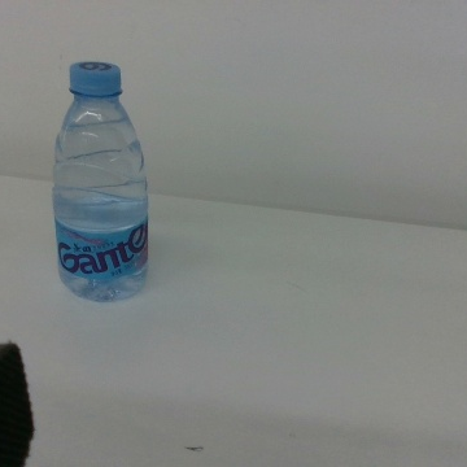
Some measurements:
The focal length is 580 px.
(1) How far left or right of the fingertips is the bottle? No need to be exact. Spell it out.
Solution: Left ninety-six millimetres
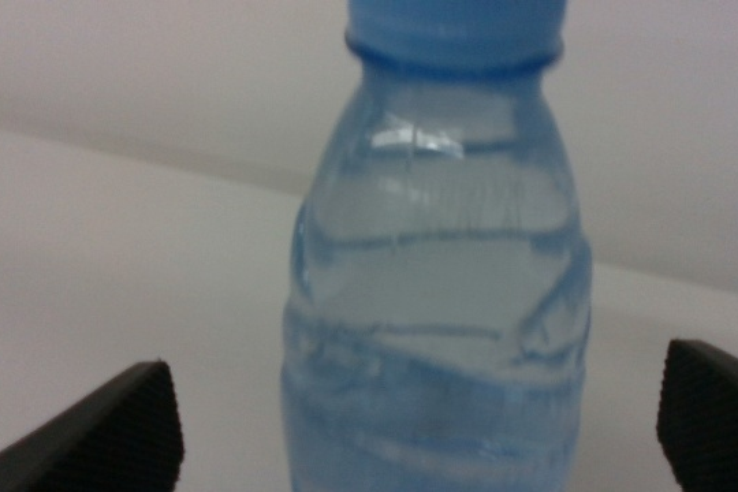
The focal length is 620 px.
(2) How far left or right of the fingertips is the bottle? No need to be exact. Spell it out.
Solution: Right twenty-three millimetres
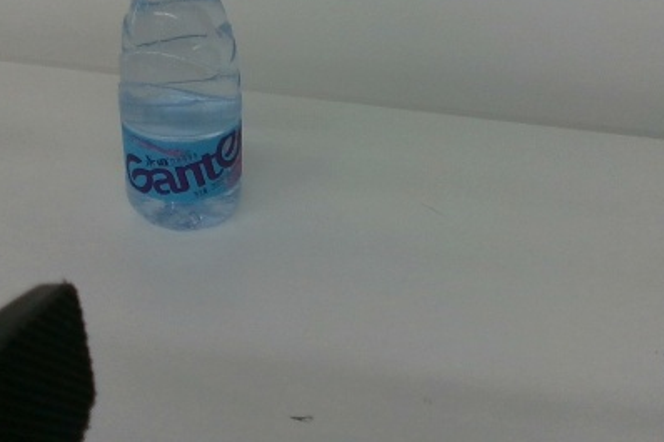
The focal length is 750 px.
(3) How far left or right of the fingertips is the bottle? No need to be exact. Spell it out.
Solution: Left ninety-six millimetres
